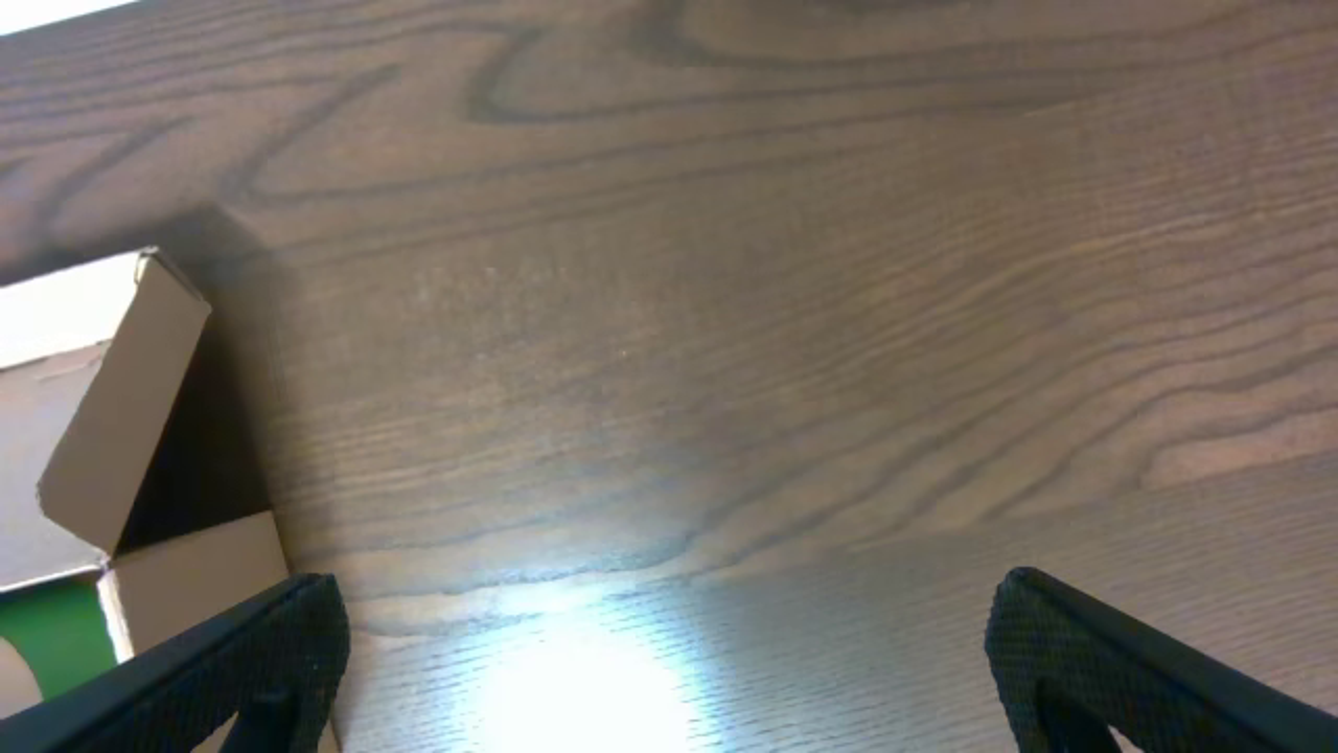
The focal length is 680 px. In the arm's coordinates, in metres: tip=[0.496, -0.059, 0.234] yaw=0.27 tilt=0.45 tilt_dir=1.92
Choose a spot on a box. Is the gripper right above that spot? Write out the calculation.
Box: at (105, 390)
Where the gripper would land: (684, 453)
Gap right in the image ≈ -0.228 m
Gap up in the image ≈ 0.030 m
Image right, in the arm's axes = (cos(yaw), sin(yaw)) = (cos(0.27), sin(0.27)) = (0.964, 0.267)
Image up, in the arm's axes = (-sin(yaw), cos(yaw)) = (-0.267, 0.964)
Move = gap right · image right + gap up · image up = -0.228 · (0.964, 0.267) + 0.030 · (-0.267, 0.964) = (-0.228, -0.032) m
Goal = tip + move = (0.496, -0.059) + (-0.228, -0.032) = (0.268, -0.091) m
Length of the move = √((-0.228)² + (-0.032)²) = 0.230 m
Lined up (within 0.02 m)? 0.230 ≥ 0.02, so no
